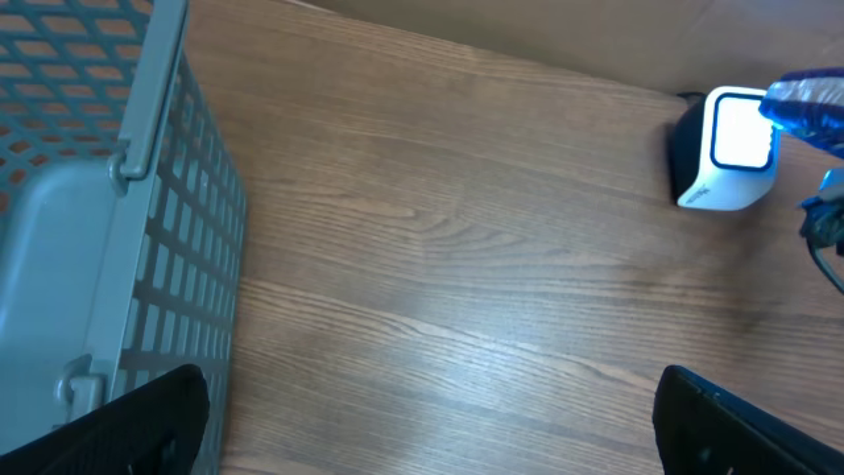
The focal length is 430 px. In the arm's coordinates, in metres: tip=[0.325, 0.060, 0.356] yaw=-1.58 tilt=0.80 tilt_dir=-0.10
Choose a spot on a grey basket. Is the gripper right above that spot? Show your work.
Grey basket: pixel (124, 199)
Where the gripper would land: (391, 388)
Gap right in the image ≈ -0.138 m
Gap up in the image ≈ 0.087 m
Image right, in the arm's axes = (cos(yaw), sin(yaw)) = (cos(-1.58), sin(-1.58)) = (-0.009, -1.000)
Image up, in the arm's axes = (-sin(yaw), cos(yaw)) = (1.000, -0.009)
Move = gap right × image right + gap up × image up = -0.138 × (-0.009, -1.000) + 0.087 × (1.000, -0.009) = (0.088, 0.137) m
New position = tip + move = (0.325, 0.060) + (0.088, 0.137) = (0.413, 0.197) m
Length of the move = √(0.088² + 0.137²) = 0.163 m
Lined up (within 0.02 m)? 0.163 ≥ 0.02, so no
